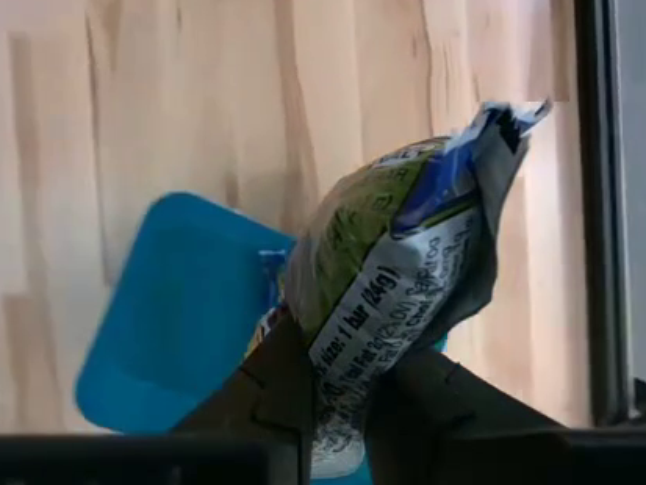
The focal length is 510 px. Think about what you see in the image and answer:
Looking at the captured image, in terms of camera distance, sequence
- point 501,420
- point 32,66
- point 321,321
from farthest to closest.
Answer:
point 32,66 → point 321,321 → point 501,420

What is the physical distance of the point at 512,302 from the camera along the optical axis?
395 millimetres

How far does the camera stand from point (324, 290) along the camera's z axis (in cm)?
8.1

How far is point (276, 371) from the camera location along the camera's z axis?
0.240 feet

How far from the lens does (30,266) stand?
29.6 cm

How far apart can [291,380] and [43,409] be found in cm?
29.4

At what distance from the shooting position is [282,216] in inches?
13.47

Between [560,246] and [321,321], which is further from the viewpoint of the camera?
[560,246]

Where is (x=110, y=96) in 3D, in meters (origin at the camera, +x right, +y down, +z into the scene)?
(-0.132, -0.091, 0.309)

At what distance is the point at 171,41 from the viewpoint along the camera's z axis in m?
0.32

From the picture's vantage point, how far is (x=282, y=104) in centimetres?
34.1

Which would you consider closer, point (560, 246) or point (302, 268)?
point (302, 268)

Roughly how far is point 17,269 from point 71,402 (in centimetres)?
8.7

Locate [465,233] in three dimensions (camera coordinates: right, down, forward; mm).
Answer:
(21, -1, 75)

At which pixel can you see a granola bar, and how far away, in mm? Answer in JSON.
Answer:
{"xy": [399, 262], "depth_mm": 72}

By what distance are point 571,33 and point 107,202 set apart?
0.37 metres

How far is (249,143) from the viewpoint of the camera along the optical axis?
335 millimetres

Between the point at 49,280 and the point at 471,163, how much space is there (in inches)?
11.62
